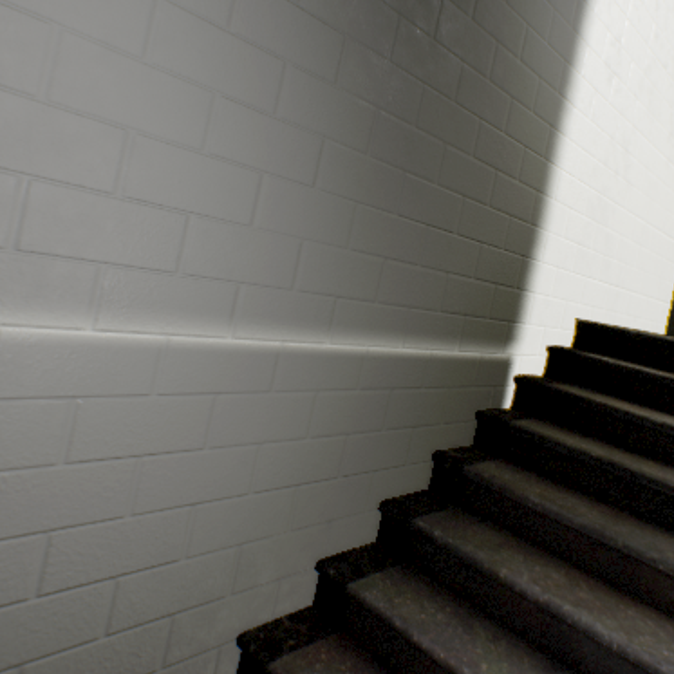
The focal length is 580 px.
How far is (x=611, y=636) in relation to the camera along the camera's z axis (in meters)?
1.78

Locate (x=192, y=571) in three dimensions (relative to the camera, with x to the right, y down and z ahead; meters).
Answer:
(-0.42, 0.69, 1.87)

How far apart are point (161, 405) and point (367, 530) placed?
115 centimetres

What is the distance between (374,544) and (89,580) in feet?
3.78

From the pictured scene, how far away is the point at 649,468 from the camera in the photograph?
7.71 feet

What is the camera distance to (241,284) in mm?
1725

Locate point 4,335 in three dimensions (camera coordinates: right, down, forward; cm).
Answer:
(-73, -1, 135)

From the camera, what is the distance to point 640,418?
2546mm

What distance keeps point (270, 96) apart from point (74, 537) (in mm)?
1279

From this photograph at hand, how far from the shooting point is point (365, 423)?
2.27 meters

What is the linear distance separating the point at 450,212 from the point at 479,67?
0.61 metres

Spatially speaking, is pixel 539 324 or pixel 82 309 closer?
pixel 82 309

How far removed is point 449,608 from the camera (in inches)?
82.6

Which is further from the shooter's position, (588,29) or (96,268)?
(588,29)

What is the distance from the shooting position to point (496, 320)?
2.76 metres

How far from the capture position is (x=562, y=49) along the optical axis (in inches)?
104

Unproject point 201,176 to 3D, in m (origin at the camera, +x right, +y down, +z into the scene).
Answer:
(-0.36, -0.44, 1.55)

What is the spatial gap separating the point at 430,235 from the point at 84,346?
1342 mm

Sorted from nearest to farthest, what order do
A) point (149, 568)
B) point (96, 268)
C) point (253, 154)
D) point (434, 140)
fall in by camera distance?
point (96, 268) → point (253, 154) → point (149, 568) → point (434, 140)

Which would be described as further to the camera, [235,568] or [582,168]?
[582,168]

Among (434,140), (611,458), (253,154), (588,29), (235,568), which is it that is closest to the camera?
(253,154)

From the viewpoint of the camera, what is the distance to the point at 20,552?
4.94 feet

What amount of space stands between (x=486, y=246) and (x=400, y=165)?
2.34 ft
